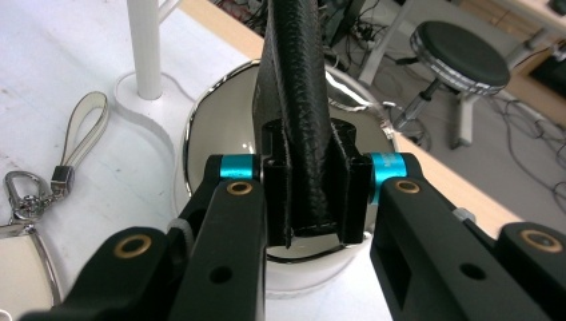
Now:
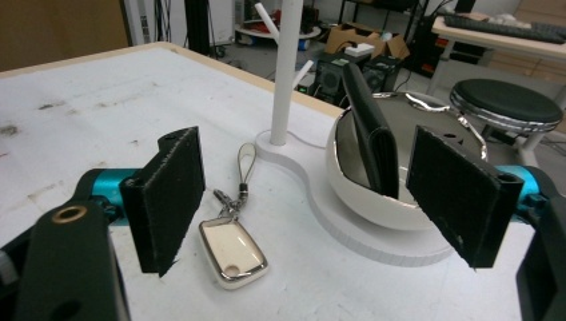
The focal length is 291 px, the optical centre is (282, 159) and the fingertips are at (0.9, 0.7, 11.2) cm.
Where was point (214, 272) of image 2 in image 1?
out of view
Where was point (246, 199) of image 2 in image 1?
[65, 189]
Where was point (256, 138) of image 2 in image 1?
[118, 82]
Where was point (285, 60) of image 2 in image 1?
out of view
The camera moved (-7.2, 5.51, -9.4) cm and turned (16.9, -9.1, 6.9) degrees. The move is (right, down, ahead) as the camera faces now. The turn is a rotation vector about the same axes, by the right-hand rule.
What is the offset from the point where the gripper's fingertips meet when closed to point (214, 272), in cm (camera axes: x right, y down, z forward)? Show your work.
In image 1: out of view, so can't triangulate
Estimated depth ≈ 22.8 cm
Right of the camera = (x - centre x) × depth / focal length = (214 - 282) × 22.8 / 291 = -5.3 cm
Down from the camera = (y - centre y) × depth / focal length = (272 - 159) × 22.8 / 291 = 8.9 cm
Offset = (right, down, depth) - fingertips = (-5.3, 8.9, 22.8) - (0.9, 0.7, 11.2) = (-6.2, 8.2, 11.6) cm
Between the fingers? no
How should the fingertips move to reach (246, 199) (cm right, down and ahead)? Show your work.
In image 1: (65, 189)
Lens distortion: small
With the camera's turn undone = (65, 189) rotated by (-16.9, 9.1, -6.9) degrees = (125, 297)
Disparity in x = 125 - 246 = -121 px
Pixels from centre = 125 - 282 = -157 px
Depth = (focal length × move right - pixels from centre × move ahead) / disparity = (291 × (-7.2) - (-157) × (-9.4)) / (-121) = (-2095.2 - 1475.8) / (-121) = -3571 / (-121) = 29.5 cm
Right of the camera = (x - centre x) × depth / focal length = (246 - 282) × 29.5 / 291 = -3.6 cm
Down from the camera = (y - centre y) × depth / focal length = (199 - 159) × 29.5 / 291 = 4.1 cm
Offset = (right, down, depth) - fingertips = (-3.6, 4.1, 29.5) - (0.9, 0.7, 11.2) = (-4.5, 3.4, 18.3) cm
Between the fingers? no
